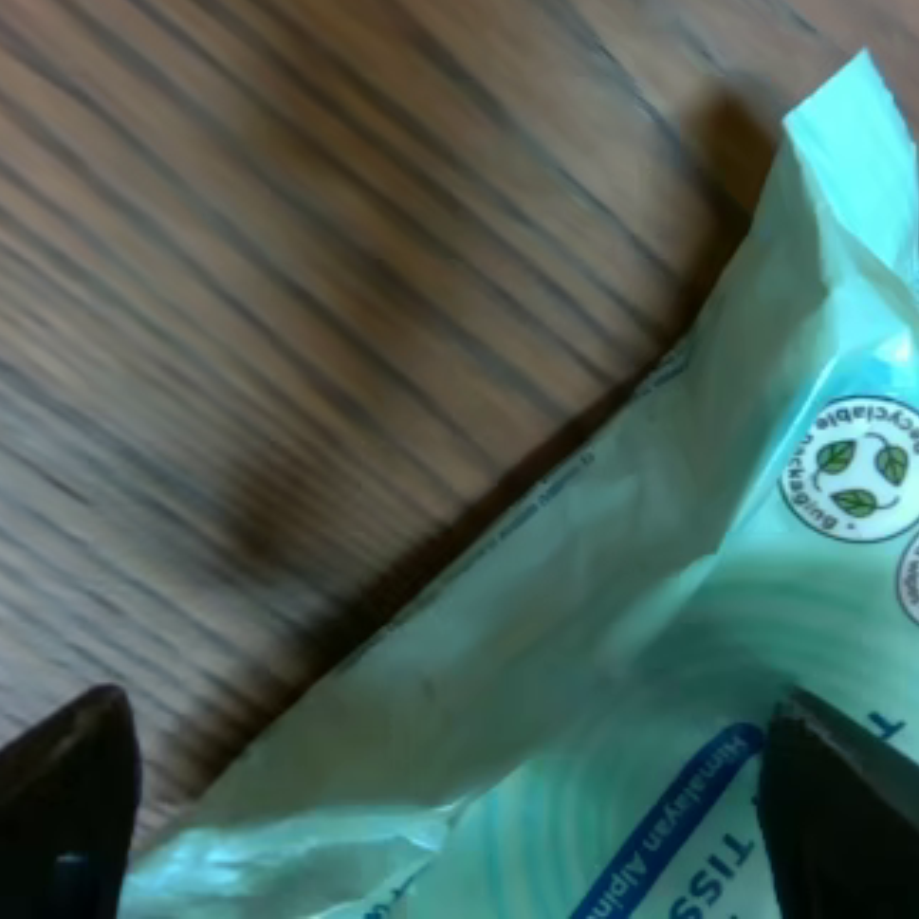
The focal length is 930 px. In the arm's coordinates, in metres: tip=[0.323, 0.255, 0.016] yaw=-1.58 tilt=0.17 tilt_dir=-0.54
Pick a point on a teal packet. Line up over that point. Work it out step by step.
Teal packet: pixel (866, 519)
Where the gripper would land: (438, 711)
Gap right in the image ≈ 0.041 m
Gap up in the image ≈ 0.024 m
Image right, in the arm's axes = (cos(yaw), sin(yaw)) = (cos(-1.58), sin(-1.58)) = (-0.009, -1.000)
Image up, in the arm's axes = (-sin(yaw), cos(yaw)) = (1.000, -0.009)
Move = gap right * image right + gap up * image up = 0.041 * (-0.009, -1.000) + 0.024 * (1.000, -0.009) = (0.024, -0.041) m
New position = tip + move = (0.323, 0.255) + (0.024, -0.041) = (0.347, 0.214) m
Length of the move = sqrt(0.024^2 + (-0.041)^2) = 0.048 m
Lined up already (within 0.02 m)? 0.048 >= 0.02, so no
